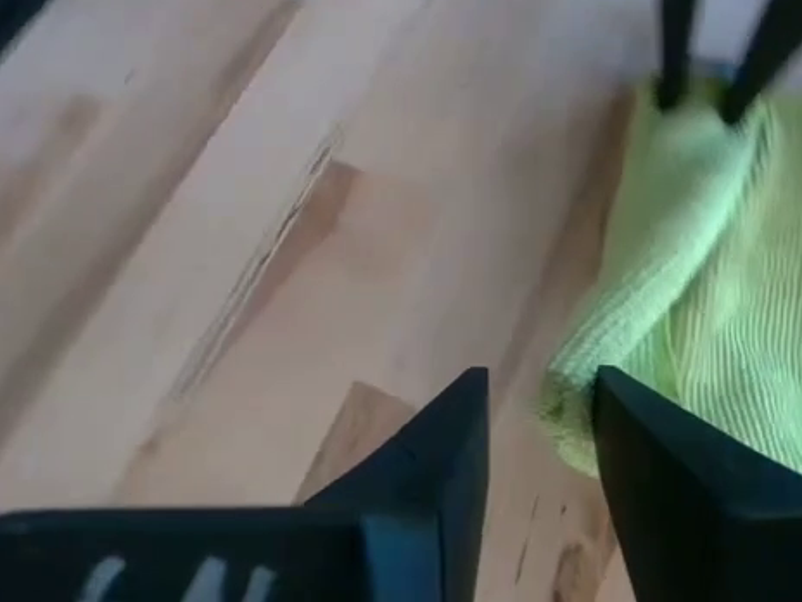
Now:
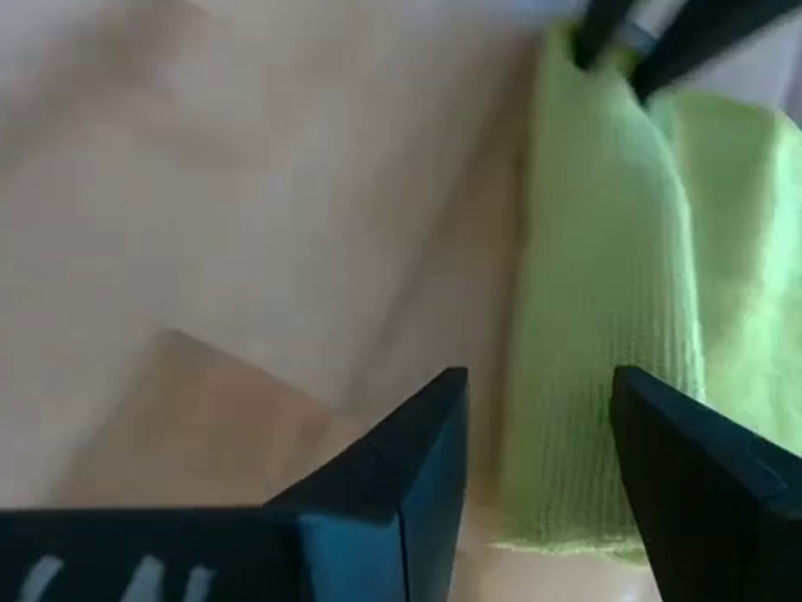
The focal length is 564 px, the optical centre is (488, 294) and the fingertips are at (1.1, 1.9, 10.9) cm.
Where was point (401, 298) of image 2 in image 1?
[514, 341]
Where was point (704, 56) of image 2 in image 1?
[779, 62]
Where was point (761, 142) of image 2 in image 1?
out of view
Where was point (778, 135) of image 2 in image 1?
out of view
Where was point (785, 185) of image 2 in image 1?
out of view
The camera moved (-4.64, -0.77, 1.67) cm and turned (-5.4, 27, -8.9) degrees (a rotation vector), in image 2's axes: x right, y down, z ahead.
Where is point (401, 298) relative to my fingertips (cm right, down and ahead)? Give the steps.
Match in image 1: (514, 341)
Lens distortion: small
Corrected for the turn = (514, 341) rotated by (5.4, -27, 8.9) degrees = (230, 270)
Shift in x = 230 − 401 = -171 px
Pixels from centre = 230 − 488 = -258 px
Depth = (focal length × move right − pixels from centre × move ahead) / shift = (564 × (-4.64) − (-258) × 1.67) / (-171) = (-2616.96 − (-430.86)) / (-171) = -2186.1 / (-171) = 12.8 cm
Right of the camera = (x − centre x) × depth / focal length = (401 − 488) × 12.8 / 564 = -2.0 cm
Down from the camera = (y − centre y) × depth / focal length = (298 − 294) × 12.8 / 564 = 0.1 cm
Offset = (right, down, depth) − fingertips = (-2.0, 0.1, 12.8) − (1.1, 1.9, 10.9) = (-3.1, -1.8, 1.9) cm
Between the fingers? no
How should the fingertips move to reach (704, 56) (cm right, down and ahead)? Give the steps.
Match in image 1: (779, 62)
Lens distortion: small
Corrected for the turn = (779, 62) rotated by (5.4, -27, 8.9) degrees = (529, 56)
Shift in x = 529 − 704 = -175 px
Pixels from centre = 529 − 488 = 41 px
Depth = (focal length × move right − pixels from centre × move ahead) / shift = (564 × (-4.64) − 41 × 1.67) / (-175) = (-2616.96 − 68.47) / (-175) = -2685.43 / (-175) = 15.3 cm
Right of the camera = (x − centre x) × depth / focal length = (704 − 488) × 15.3 / 564 = 5.9 cm
Down from the camera = (y − centre y) × depth / focal length = (56 − 294) × 15.3 / 564 = -6.5 cm
Offset = (right, down, depth) − fingertips = (5.9, -6.5, 15.3) − (1.1, 1.9, 10.9) = (4.8, -8.4, 4.4) cm
Between the fingers? no
